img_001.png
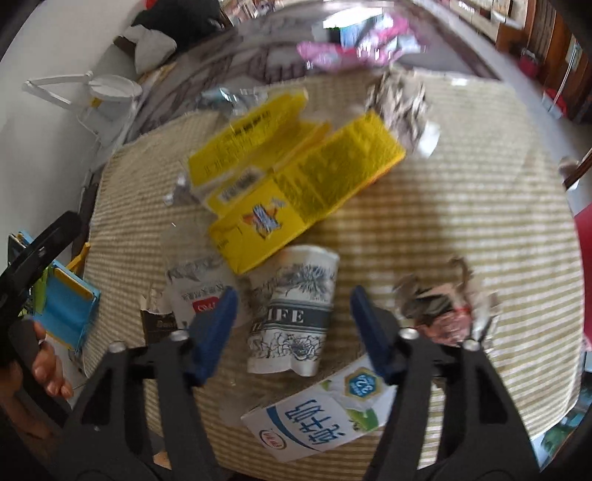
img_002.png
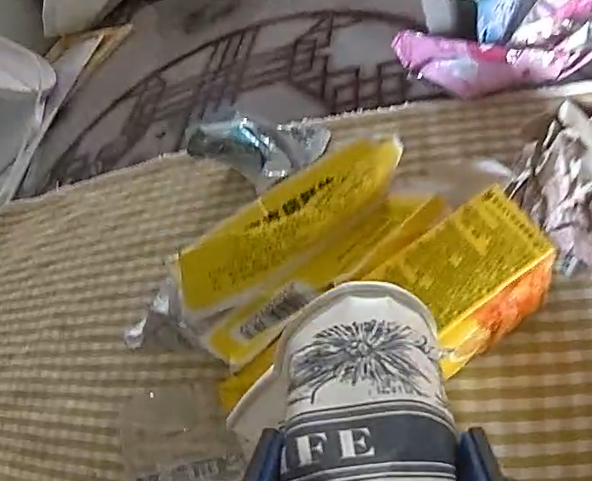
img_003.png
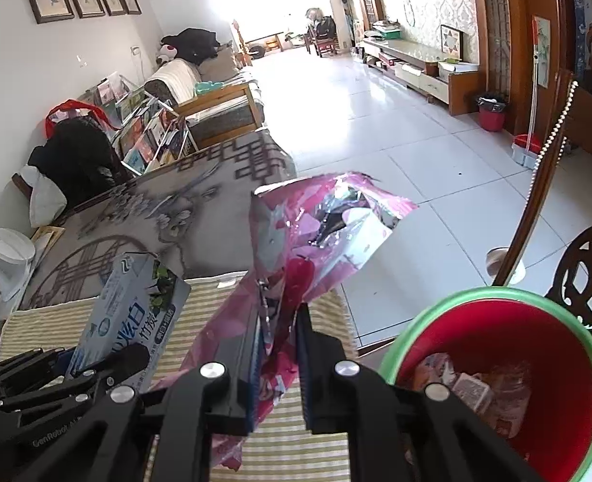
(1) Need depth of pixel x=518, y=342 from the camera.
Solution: 25.0 cm
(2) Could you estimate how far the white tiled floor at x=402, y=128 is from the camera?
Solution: 204.1 cm
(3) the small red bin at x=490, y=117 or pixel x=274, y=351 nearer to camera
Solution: pixel x=274, y=351
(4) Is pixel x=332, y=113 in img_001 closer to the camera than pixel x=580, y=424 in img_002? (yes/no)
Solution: no
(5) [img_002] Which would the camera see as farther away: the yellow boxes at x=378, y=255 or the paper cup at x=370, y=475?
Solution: the yellow boxes
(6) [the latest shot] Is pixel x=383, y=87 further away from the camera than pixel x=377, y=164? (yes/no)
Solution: yes
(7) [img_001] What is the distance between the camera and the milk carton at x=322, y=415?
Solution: 10.6 cm
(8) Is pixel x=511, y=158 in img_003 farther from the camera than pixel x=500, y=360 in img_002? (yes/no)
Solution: yes
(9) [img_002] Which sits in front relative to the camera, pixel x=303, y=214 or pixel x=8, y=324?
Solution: pixel x=303, y=214
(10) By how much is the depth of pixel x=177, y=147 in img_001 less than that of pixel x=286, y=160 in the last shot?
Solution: 32.6 cm
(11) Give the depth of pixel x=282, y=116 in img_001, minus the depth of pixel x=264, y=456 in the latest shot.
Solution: -6.7 cm
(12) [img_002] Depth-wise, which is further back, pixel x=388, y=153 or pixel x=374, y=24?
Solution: pixel x=374, y=24
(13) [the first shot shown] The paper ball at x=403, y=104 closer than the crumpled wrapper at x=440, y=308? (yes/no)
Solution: no
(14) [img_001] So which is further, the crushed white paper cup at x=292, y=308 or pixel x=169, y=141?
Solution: pixel x=169, y=141
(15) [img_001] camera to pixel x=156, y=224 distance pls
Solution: 24.7 cm
